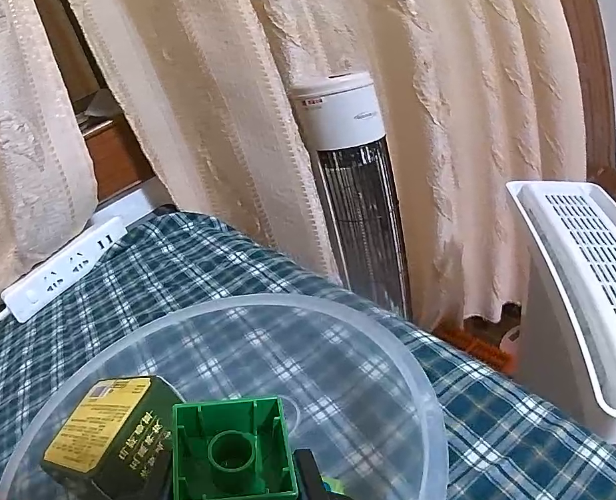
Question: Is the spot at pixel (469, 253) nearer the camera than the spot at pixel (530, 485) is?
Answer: No

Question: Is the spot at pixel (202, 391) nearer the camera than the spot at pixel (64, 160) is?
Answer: Yes

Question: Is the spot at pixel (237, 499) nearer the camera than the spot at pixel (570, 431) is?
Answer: Yes

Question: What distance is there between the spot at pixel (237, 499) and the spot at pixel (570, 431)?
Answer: ~152 mm

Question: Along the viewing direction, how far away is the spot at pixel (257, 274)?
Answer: ~332 mm

